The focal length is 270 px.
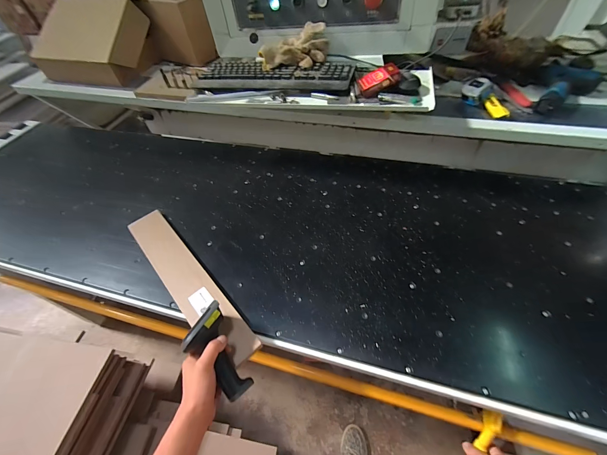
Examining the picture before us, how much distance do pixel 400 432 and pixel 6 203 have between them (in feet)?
5.543

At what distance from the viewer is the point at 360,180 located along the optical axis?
2.633 ft

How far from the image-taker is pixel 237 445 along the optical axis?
1.043 meters

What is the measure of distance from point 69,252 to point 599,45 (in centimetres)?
180.0

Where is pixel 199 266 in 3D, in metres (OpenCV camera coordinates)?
(-0.244, 0.092, 0.637)

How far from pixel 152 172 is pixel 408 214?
796 millimetres

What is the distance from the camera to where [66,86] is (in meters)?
1.046

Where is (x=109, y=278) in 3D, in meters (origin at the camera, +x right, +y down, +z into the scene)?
(-0.468, 0.123, 0.652)

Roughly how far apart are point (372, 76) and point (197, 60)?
2.378 ft

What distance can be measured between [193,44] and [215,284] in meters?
0.888

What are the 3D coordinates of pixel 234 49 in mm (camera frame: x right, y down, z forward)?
(-213, -548, 832)

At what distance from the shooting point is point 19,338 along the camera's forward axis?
926 mm

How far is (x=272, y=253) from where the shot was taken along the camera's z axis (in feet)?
2.188

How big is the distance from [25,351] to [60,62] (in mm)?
997

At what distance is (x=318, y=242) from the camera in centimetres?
67.6

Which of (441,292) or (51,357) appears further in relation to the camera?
(51,357)

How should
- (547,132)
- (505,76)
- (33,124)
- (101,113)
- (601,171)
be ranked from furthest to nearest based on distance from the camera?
1. (101,113)
2. (33,124)
3. (601,171)
4. (505,76)
5. (547,132)

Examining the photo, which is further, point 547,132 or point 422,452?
point 422,452

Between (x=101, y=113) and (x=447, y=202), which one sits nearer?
(x=447, y=202)

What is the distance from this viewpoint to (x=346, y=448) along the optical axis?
1137mm

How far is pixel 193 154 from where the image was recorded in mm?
932

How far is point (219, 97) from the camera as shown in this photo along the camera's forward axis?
0.756m

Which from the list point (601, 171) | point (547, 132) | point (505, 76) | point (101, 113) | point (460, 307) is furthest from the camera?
point (101, 113)
